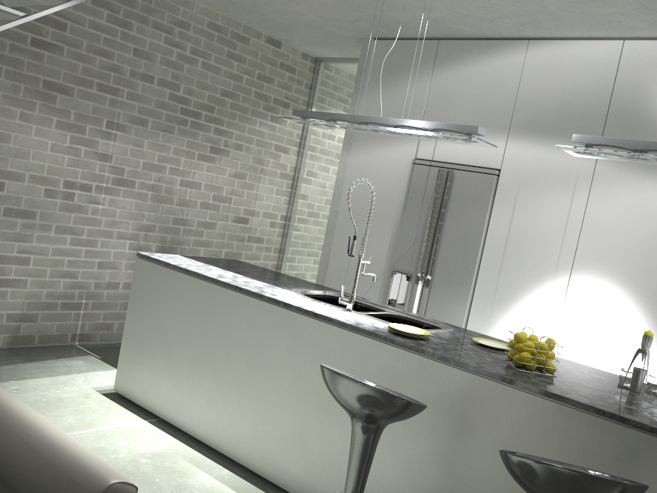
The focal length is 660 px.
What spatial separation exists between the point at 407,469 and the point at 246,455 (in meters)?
1.06

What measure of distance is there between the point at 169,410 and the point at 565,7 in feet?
11.4

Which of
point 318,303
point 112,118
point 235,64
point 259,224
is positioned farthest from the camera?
point 259,224

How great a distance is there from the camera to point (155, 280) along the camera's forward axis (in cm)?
430

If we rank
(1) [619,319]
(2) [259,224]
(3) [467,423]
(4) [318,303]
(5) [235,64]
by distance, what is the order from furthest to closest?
(2) [259,224], (5) [235,64], (1) [619,319], (4) [318,303], (3) [467,423]

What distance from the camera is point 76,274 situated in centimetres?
536

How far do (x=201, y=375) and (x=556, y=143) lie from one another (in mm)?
2872

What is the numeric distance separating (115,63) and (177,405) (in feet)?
9.18

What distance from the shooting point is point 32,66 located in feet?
15.7

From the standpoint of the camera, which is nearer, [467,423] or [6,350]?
[467,423]

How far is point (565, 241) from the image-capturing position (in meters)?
4.55

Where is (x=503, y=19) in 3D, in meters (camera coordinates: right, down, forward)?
(1.20, -1.55, 4.56)

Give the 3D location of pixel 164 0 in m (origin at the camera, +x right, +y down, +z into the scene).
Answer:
(-1.34, -2.01, 5.50)

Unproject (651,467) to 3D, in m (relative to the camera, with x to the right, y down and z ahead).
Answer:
(1.18, 0.81, 2.39)

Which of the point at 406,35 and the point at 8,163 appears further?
the point at 406,35

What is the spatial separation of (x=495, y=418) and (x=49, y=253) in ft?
12.4

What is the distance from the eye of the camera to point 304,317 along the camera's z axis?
349 cm

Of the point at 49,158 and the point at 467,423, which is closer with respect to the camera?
the point at 467,423

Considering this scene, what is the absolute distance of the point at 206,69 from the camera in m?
5.94

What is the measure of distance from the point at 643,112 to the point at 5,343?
15.8 feet

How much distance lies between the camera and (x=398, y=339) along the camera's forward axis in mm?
3141

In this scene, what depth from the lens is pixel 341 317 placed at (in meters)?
3.44

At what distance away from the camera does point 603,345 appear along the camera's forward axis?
4341 millimetres
